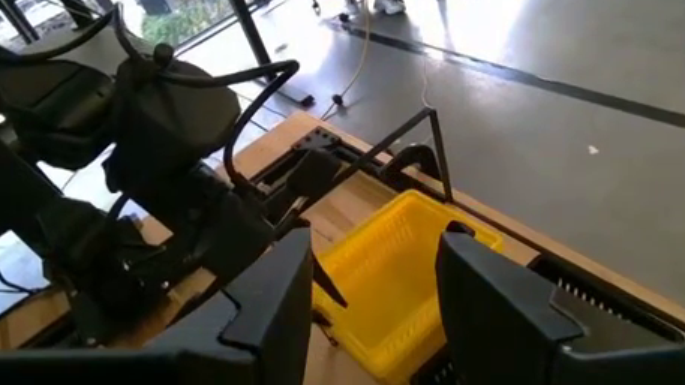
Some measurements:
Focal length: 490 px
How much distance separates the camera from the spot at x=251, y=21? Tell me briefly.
2.77 meters from the camera.
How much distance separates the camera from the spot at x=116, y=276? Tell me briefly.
0.60 meters from the camera.
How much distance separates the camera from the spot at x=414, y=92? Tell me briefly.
2.40 meters from the camera.
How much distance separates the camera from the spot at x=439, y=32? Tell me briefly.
2.78 meters from the camera.
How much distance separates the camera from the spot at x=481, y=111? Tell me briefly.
2.14 meters from the camera.
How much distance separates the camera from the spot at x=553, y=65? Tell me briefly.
2.24 meters from the camera.
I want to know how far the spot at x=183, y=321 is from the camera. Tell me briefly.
Somewhere near 0.06 meters.
